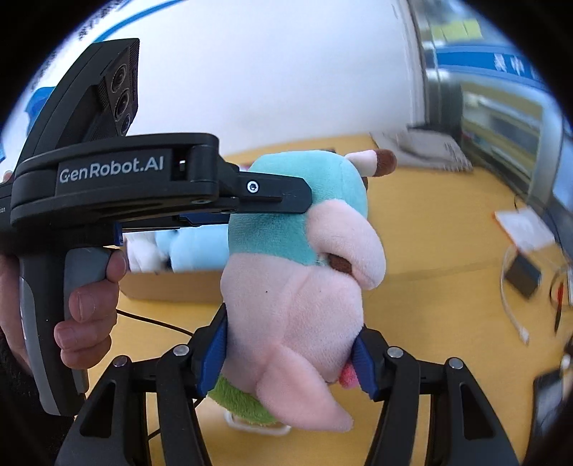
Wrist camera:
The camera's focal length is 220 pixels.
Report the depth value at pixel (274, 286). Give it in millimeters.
Roughly 98 mm from the viewpoint.
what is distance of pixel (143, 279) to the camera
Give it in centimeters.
Its depth is about 28.9 cm.
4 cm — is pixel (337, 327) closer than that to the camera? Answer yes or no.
no
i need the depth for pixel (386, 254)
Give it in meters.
Maybe 0.326 m.
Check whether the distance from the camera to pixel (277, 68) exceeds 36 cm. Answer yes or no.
yes
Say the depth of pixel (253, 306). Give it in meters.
It's roughly 0.098 m from the lens.
